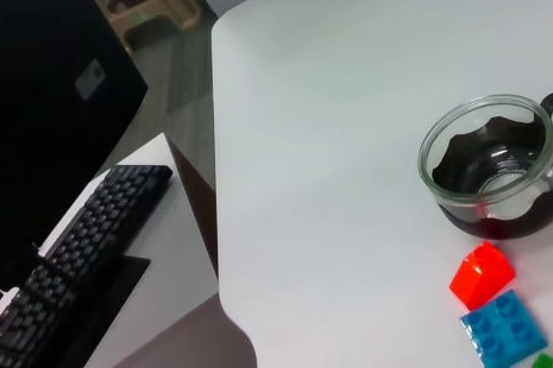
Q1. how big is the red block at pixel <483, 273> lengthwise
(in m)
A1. 0.033 m.

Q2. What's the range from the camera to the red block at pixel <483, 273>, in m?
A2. 0.369 m.

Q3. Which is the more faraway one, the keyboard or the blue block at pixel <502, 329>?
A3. The keyboard.

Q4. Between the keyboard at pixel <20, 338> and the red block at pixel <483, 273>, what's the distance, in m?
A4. 0.654 m.

